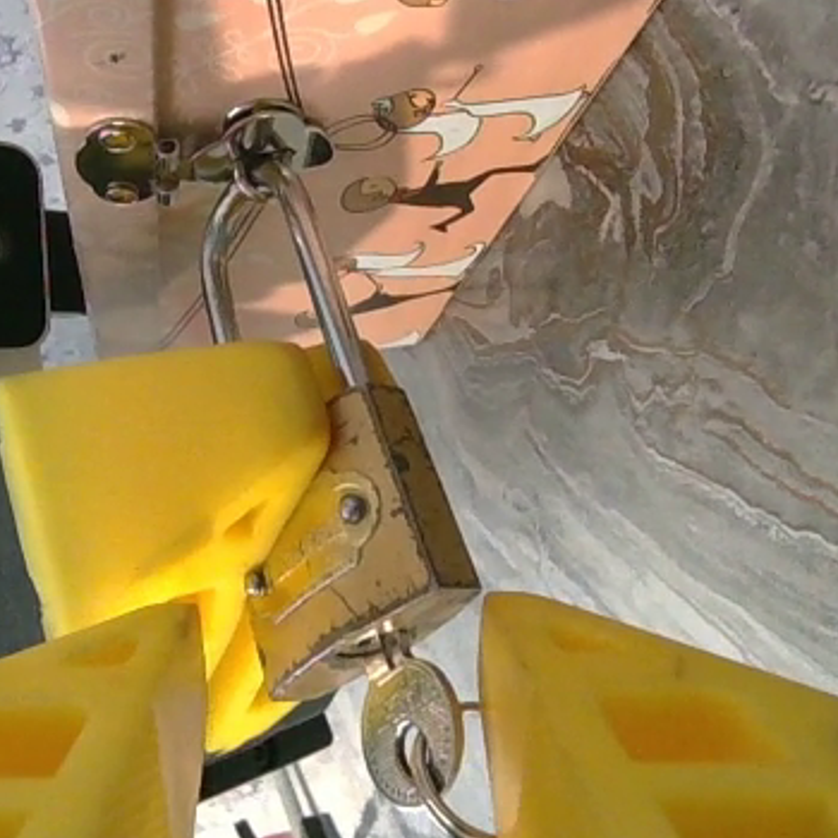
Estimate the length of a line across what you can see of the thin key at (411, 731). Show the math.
Physical size ≈ 1.0 cm
Opposite edges: (362, 731), (463, 731)
Size in pixels = 463 − 362 = 101 px
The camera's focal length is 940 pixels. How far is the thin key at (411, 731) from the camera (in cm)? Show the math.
Depth = focal length × physical size ÷ size in pixels = 940 × 1.0 ÷ 101 = 9.3 cm
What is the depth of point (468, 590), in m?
0.097
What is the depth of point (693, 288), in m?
0.131
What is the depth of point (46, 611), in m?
0.099
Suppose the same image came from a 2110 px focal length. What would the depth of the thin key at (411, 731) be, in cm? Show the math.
Depth = focal length × physical size ÷ size in pixels = 2110 × 1.0 ÷ 101 = 20.9 cm
